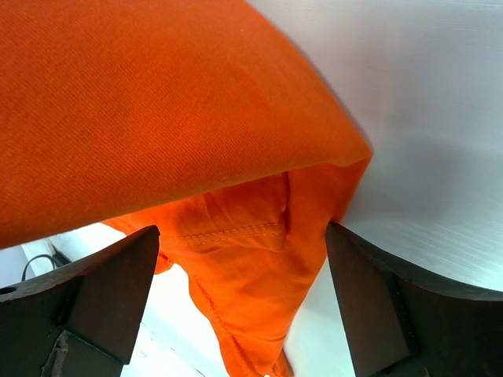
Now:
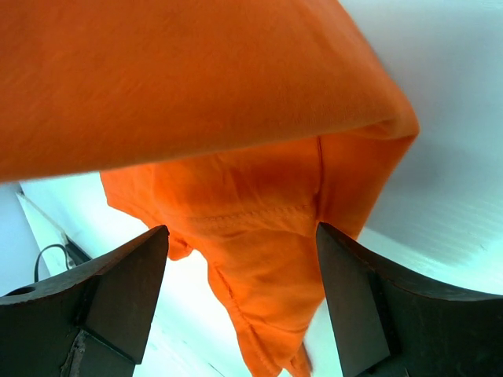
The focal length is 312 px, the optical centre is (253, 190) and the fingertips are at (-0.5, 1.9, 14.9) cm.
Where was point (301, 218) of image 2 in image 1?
[271, 235]
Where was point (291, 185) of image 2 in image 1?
[259, 205]
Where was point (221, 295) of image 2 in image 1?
[202, 307]
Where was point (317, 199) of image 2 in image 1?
[286, 217]
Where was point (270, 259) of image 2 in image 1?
[246, 272]
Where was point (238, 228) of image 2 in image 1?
[213, 245]
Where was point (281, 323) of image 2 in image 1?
[260, 333]
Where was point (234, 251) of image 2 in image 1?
[212, 264]
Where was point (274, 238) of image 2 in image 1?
[247, 253]
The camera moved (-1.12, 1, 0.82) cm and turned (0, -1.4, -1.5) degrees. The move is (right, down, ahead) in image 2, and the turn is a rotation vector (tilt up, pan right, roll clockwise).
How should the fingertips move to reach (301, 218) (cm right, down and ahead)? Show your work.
In image 1: (271, 235)
Lens distortion: small
Corrected for the turn = (271, 235) rotated by (0, 1.4, 1.5) degrees = (277, 236)
Shift in x = 277 - 301 = -24 px
Pixels from centre = 277 - 253 = 24 px
Depth = (focal length * move right - pixels from centre * move ahead) / shift = (312 * (-1.12) - 24 * 0.82) / (-24) = (-349.44 - 19.68) / (-24) = -369.12 / (-24) = 15.4 cm
Right of the camera = (x - centre x) * depth / focal length = (301 - 253) * 15.4 / 312 = 2.4 cm
Down from the camera = (y - centre y) * depth / focal length = (218 - 190) * 15.4 / 312 = 1.4 cm
Offset = (right, down, depth) - fingertips = (2.4, 1.4, 15.4) - (-0.5, 1.9, 14.9) = (2.9, -0.5, 0.5) cm
Between the fingers? maybe
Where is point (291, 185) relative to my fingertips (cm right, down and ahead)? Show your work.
In image 1: (259, 205)
Lens distortion: small
Corrected for the turn = (259, 205) rotated by (0, 1.4, 1.5) degrees = (266, 205)
Shift in x = 266 - 291 = -25 px
Pixels from centre = 266 - 253 = 13 px
Depth = (focal length * move right - pixels from centre * move ahead) / shift = (312 * (-1.12) - 13 * 0.82) / (-25) = (-349.44 - 10.66) / (-25) = -360.1 / (-25) = 14.4 cm
Right of the camera = (x - centre x) * depth / focal length = (291 - 253) * 14.4 / 312 = 1.8 cm
Down from the camera = (y - centre y) * depth / focal length = (185 - 190) * 14.4 / 312 = -0.2 cm
Offset = (right, down, depth) - fingertips = (1.8, -0.2, 14.4) - (-0.5, 1.9, 14.9) = (2.3, -2.1, -0.5) cm
Between the fingers? maybe
